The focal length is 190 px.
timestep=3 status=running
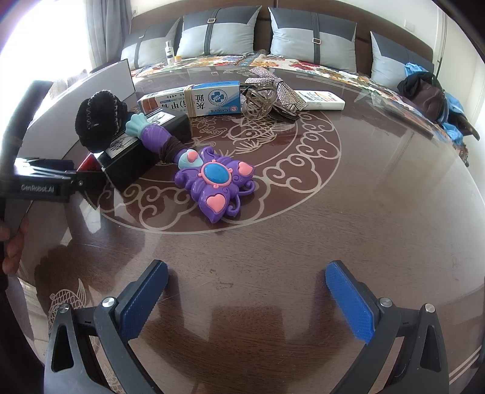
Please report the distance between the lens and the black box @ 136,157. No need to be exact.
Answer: about 15 centimetres
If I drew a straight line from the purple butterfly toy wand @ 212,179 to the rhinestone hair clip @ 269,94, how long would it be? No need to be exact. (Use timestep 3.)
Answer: about 14 centimetres
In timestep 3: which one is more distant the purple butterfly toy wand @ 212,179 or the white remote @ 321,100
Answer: the white remote
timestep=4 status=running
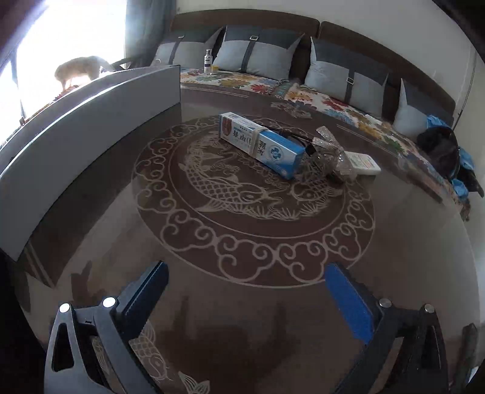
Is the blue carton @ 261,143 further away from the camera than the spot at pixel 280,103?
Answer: nope
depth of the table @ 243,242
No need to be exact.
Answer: about 17 centimetres
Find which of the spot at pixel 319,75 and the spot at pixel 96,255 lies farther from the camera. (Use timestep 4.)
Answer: the spot at pixel 319,75
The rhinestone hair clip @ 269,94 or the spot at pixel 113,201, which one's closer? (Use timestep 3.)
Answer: the spot at pixel 113,201
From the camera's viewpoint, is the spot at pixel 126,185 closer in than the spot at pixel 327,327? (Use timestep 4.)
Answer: nope
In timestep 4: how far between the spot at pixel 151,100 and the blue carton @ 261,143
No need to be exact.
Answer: about 26 centimetres
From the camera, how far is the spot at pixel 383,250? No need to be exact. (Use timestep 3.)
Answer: about 12 centimetres
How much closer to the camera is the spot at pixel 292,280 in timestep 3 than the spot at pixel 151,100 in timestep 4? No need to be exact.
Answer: 19 centimetres
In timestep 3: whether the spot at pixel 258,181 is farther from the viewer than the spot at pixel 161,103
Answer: nope
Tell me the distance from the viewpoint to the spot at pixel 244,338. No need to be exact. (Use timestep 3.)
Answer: about 9 centimetres
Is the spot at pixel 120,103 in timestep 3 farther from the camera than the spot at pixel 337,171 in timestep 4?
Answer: nope
